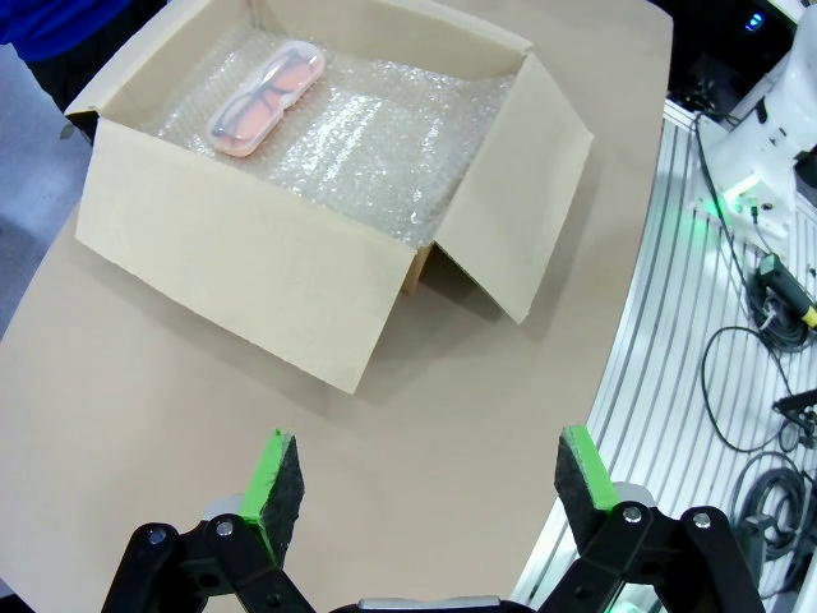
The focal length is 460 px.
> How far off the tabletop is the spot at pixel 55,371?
approx. 0.0 centimeters
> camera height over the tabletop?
approx. 40.4 centimeters
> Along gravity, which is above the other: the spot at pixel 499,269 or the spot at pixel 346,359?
the spot at pixel 499,269
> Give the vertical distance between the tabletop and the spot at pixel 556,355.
approx. 0.0 centimeters
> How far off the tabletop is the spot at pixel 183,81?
approx. 3.1 centimeters
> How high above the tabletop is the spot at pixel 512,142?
approx. 9.3 centimeters
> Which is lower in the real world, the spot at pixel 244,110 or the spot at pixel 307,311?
the spot at pixel 244,110
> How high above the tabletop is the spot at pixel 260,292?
approx. 5.3 centimeters
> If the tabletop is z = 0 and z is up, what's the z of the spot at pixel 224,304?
approx. 3.7 centimeters
